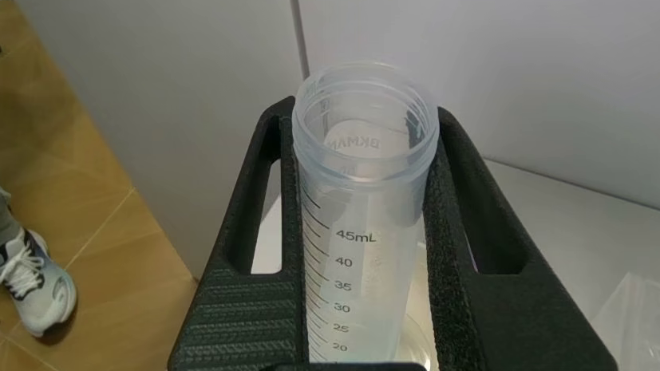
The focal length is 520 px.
Where in the image do you see an emptied test tube, and how far from the camera (in millimetres)? (Use "missing" if it's out of view.)

(361, 198), 109 mm

What's the overall length of the white sneaker (millimetres)? Leave out the unit. (Use "missing" if it's out of view.)

227

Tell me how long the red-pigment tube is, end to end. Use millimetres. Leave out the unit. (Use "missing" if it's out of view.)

missing

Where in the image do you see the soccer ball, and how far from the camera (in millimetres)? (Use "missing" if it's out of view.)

missing

